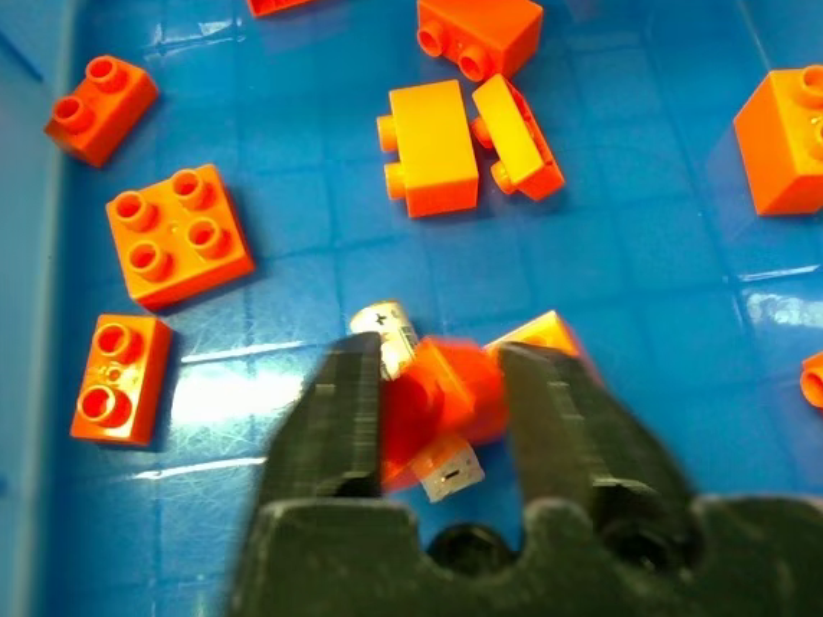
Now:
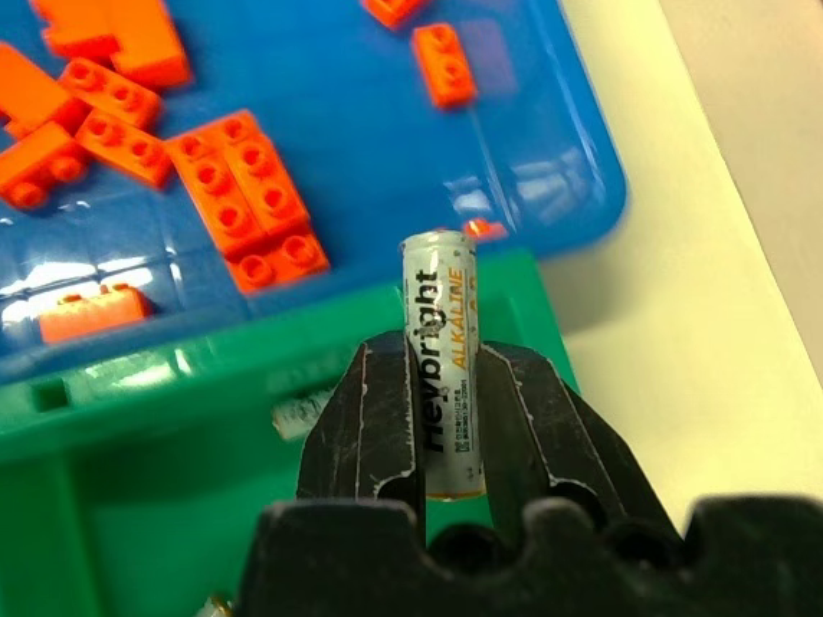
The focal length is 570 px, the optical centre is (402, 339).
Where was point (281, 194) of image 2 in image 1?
out of view
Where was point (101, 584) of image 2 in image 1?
out of view
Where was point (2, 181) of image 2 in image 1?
out of view
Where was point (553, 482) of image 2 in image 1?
on the gripper
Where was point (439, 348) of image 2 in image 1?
out of view
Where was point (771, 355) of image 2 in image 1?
out of view
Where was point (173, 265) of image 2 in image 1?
out of view
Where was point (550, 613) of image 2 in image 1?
on the gripper
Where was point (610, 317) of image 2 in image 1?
out of view
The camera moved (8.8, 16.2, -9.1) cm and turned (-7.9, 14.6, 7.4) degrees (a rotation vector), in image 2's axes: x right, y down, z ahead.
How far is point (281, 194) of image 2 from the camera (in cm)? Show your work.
Same point in image 1: out of view, so can't triangulate
Depth by eye ≈ 19.1 cm
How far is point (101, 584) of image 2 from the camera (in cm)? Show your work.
Same point in image 1: out of view, so can't triangulate
Depth by eye ≈ 17.4 cm
